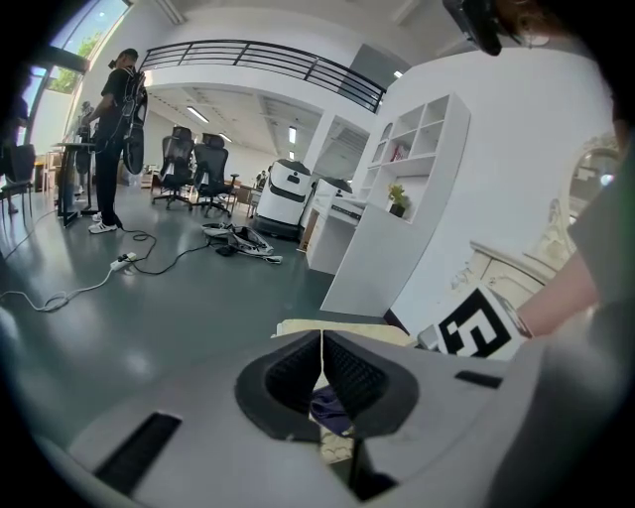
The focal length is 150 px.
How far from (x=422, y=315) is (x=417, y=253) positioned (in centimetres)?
43.4

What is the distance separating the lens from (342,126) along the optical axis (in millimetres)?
2497

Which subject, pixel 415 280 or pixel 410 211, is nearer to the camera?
pixel 415 280

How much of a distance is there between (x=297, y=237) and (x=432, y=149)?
75.61 inches

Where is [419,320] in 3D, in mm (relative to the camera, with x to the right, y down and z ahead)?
(695, 473, 862)

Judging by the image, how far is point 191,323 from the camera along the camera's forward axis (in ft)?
1.737

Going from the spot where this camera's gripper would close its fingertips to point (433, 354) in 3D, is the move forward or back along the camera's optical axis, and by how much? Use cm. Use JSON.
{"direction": "back", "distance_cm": 5.2}

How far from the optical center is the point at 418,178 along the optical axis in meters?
1.133

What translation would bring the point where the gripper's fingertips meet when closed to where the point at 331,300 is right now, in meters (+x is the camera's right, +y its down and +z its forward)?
(0.085, 0.272, 0.878)

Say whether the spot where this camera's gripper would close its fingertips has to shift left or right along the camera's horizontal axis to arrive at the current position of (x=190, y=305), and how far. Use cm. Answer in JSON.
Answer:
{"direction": "left", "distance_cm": 66.8}

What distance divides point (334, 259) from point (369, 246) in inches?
27.17

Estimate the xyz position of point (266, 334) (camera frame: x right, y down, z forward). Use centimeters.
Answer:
(-25.8, 41.2, 66.8)

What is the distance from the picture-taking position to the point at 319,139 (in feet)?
7.610

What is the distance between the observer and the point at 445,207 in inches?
33.37

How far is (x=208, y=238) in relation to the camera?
122.6 cm

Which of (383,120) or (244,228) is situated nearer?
(244,228)

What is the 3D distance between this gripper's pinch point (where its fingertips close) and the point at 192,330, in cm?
75.2

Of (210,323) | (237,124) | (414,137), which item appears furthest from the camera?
(237,124)

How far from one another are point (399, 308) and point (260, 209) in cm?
199.6

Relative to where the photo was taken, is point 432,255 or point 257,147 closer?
point 432,255

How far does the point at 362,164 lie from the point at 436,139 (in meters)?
1.588

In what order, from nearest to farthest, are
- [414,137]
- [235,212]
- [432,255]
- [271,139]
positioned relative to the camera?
[432,255] → [414,137] → [235,212] → [271,139]

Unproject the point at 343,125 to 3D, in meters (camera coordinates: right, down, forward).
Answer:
(0.509, -2.535, 2.427)

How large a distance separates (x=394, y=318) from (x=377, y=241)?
2.209ft

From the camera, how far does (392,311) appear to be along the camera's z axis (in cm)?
110.3

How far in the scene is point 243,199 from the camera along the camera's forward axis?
4.883m

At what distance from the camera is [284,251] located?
1739mm
